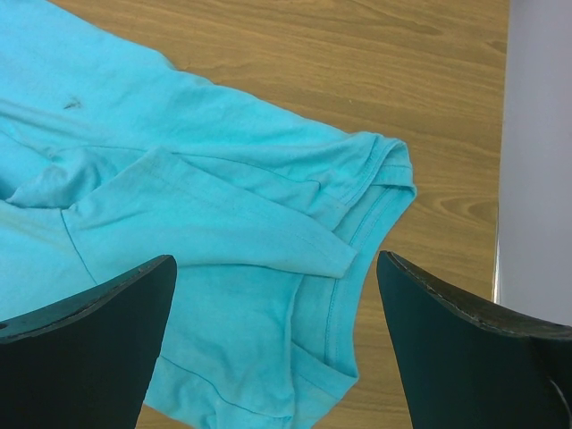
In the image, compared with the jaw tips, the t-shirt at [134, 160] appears higher.
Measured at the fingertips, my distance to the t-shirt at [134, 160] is 15.4 centimetres.
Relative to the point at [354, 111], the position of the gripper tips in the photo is lower.
